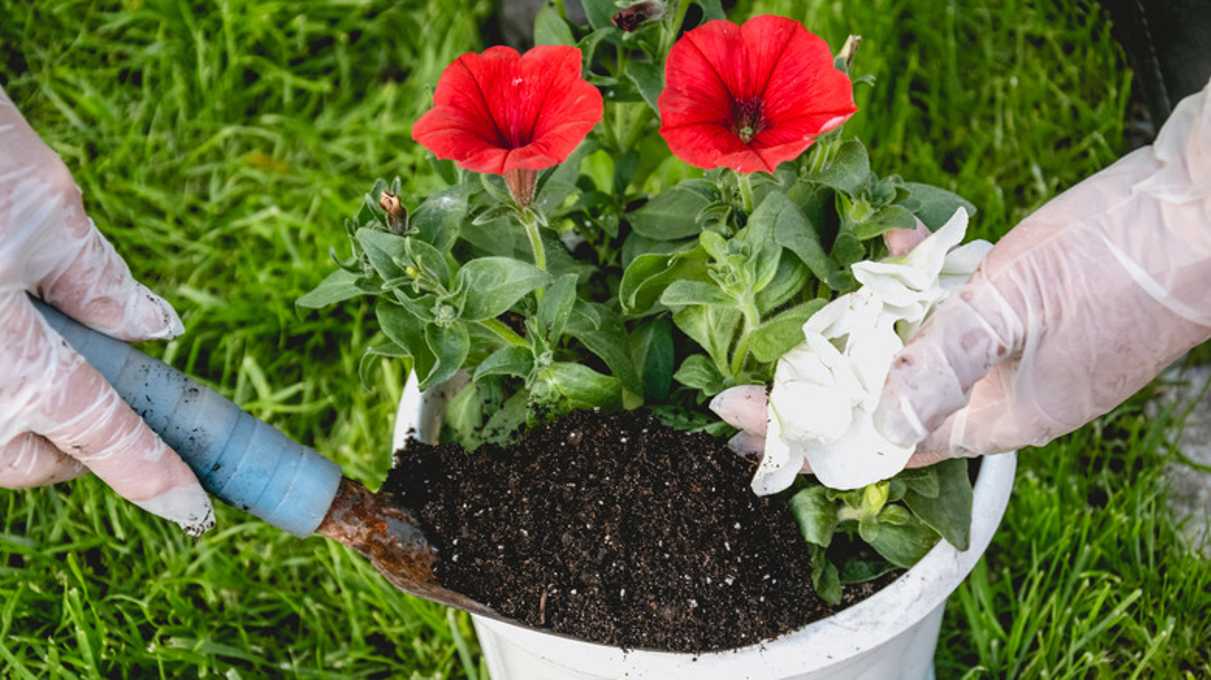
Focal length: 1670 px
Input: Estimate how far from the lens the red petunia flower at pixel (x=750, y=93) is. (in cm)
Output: 58.8 cm
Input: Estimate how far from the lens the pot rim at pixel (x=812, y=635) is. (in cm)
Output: 60.6 cm
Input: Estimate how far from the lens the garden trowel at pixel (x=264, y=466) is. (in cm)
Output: 60.8 cm
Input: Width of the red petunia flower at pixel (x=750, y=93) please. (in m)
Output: 0.066 m
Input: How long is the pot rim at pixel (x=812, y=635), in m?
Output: 0.209 m
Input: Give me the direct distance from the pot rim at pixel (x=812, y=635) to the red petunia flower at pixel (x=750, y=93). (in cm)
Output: 19.6 cm
